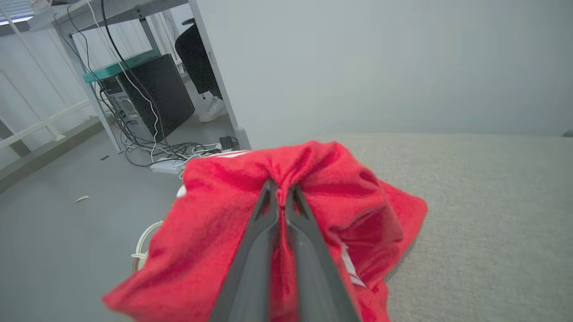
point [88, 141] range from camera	140.8 centimetres.
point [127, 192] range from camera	91.8 centimetres.
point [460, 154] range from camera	30.6 centimetres.
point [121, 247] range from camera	69.5 centimetres.
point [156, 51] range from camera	108.4 centimetres.
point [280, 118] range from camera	69.2 centimetres.
